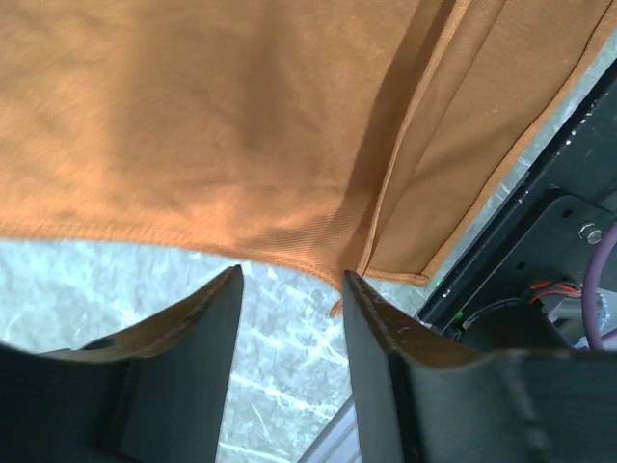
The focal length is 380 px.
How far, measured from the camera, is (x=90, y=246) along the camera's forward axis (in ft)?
0.639

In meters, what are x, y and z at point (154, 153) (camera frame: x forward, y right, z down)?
(0.172, -0.070, -0.037)

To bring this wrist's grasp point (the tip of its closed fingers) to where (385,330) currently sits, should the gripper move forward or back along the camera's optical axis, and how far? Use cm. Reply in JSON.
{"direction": "back", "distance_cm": 6.2}

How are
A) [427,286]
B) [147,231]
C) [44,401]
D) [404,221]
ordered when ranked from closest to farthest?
[44,401] < [147,231] < [404,221] < [427,286]

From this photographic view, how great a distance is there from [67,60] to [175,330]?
0.127m

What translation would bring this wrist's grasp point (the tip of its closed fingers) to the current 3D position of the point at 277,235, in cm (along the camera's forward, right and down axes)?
(5.8, -1.1, -1.7)

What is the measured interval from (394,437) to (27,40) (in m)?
0.180

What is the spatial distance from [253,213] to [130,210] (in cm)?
6.0

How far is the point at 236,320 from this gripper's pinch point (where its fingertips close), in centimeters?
2.8

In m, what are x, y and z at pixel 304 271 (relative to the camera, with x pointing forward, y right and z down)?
(0.224, -0.002, 0.022)

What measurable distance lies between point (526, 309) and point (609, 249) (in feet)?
0.205

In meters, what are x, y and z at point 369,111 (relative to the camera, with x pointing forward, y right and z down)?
(0.176, 0.029, -0.057)

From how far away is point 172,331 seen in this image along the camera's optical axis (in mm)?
84

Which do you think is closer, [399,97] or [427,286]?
[399,97]

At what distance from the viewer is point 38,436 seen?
0.042 m

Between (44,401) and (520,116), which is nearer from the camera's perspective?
(44,401)

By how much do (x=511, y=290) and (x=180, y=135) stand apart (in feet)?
0.720

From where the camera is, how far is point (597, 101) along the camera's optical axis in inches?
7.43

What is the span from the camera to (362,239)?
216mm

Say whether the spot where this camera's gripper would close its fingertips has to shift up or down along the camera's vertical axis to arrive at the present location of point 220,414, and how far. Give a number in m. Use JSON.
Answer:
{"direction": "down", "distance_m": 0.036}

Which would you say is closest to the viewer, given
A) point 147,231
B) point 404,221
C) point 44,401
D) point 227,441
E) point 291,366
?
point 44,401

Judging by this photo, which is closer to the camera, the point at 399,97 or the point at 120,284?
the point at 399,97

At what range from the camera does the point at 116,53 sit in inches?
5.82

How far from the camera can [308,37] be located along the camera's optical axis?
155 millimetres

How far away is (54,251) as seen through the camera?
193 mm

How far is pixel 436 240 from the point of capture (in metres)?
0.227

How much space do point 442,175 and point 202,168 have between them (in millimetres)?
124
